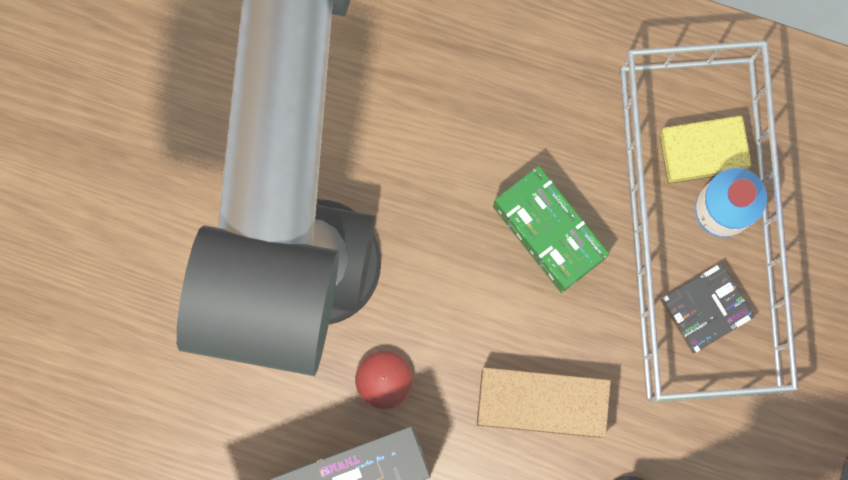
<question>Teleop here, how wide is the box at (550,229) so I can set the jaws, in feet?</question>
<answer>It's about 0.2 feet across.</answer>
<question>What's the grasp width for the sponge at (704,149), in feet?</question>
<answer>My estimate is 0.2 feet.</answer>
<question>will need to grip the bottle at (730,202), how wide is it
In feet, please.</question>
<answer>I'd estimate 0.2 feet.</answer>
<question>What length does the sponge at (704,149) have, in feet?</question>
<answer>Approximately 0.3 feet.</answer>
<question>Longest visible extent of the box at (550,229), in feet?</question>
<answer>Roughly 0.4 feet.</answer>
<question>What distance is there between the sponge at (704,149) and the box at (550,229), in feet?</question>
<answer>~0.7 feet</answer>
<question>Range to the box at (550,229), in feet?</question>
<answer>It's 7.3 feet away.</answer>
